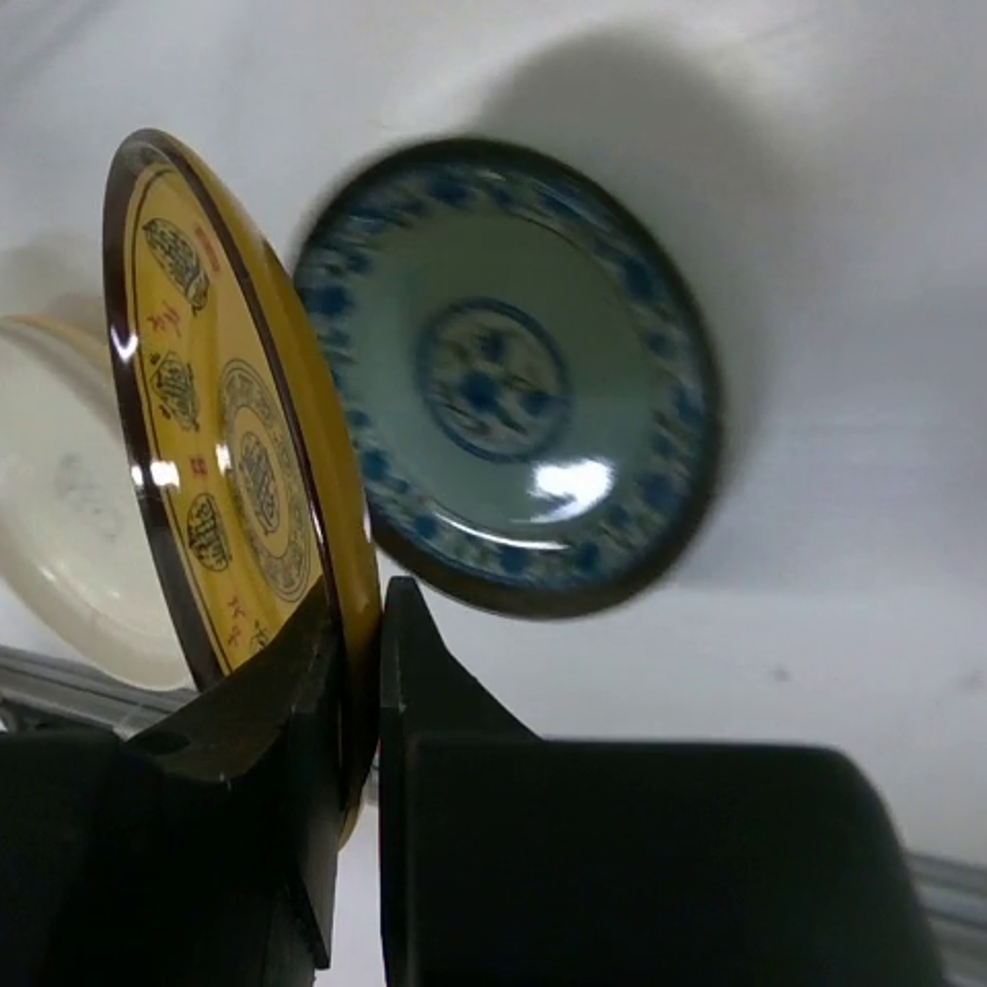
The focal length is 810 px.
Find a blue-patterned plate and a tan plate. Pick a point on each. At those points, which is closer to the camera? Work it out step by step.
Blue-patterned plate: at (513, 338), depth ~ 23.9 cm
Tan plate: at (233, 426), depth ~ 20.0 cm
Depths: 20.0 < 23.9
Closer to the camera: tan plate
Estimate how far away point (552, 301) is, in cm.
22.6
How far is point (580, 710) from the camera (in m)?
0.29
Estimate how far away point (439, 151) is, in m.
0.22
